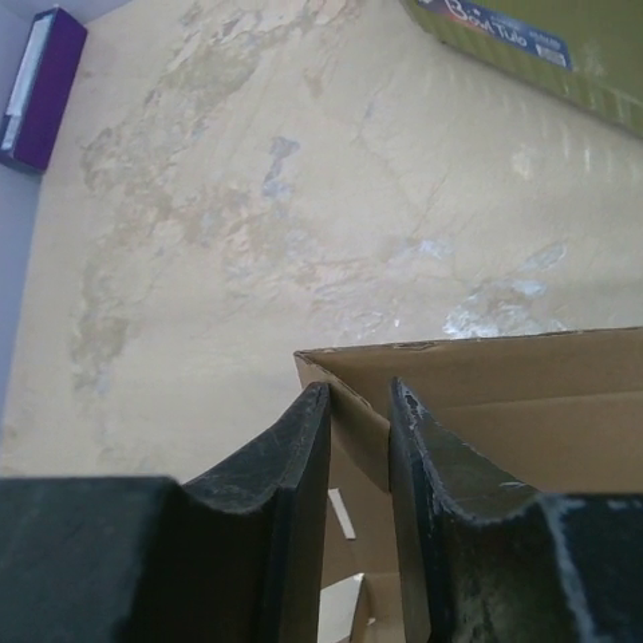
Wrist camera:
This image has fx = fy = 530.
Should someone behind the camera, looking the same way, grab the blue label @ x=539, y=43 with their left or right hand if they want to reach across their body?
left
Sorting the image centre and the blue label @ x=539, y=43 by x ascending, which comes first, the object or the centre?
the centre
